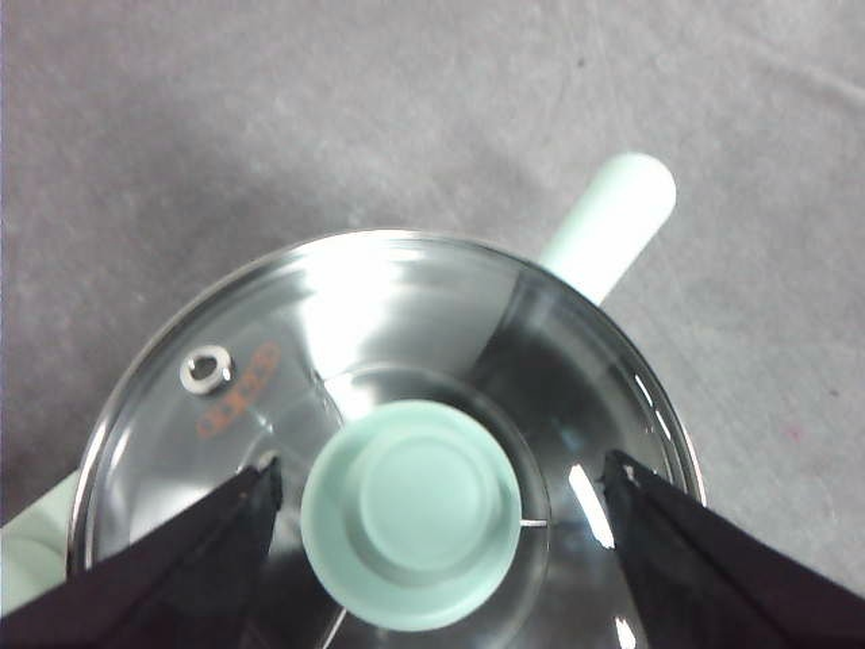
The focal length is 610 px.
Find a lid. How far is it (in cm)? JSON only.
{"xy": [343, 325], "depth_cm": 18.1}
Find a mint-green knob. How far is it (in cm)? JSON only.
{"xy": [410, 507], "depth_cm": 11.5}
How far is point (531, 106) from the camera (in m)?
0.383
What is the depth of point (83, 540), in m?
0.145
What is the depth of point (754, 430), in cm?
33.0
